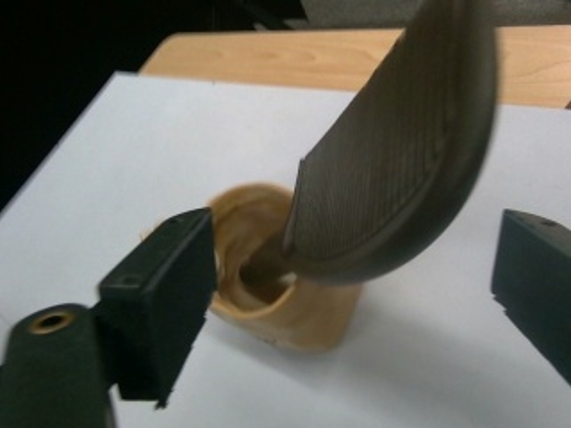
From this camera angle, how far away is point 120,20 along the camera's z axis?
3.655 ft

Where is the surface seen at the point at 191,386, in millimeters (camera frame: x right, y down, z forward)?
(-59, 109, 252)

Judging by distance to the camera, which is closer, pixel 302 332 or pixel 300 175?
pixel 300 175

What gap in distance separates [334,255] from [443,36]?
54 mm

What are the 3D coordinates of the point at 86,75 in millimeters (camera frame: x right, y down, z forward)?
(-532, -372, 1086)

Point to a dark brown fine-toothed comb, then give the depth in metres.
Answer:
[397,152], 0.075 metres

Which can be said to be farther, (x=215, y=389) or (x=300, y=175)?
(x=215, y=389)

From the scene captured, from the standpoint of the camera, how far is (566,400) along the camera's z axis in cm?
15.9

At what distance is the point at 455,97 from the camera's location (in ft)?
0.191

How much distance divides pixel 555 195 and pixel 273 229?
16.0cm

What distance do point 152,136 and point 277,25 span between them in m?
1.103

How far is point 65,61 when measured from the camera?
103.9 centimetres

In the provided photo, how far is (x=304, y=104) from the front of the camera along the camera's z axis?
336 mm

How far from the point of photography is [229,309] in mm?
173

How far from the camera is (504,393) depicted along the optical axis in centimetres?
17.1

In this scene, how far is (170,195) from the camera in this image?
358mm

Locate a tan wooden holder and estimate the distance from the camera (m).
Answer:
[298,309], 0.171 m

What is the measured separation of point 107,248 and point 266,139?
173 millimetres

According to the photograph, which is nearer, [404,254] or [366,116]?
[404,254]
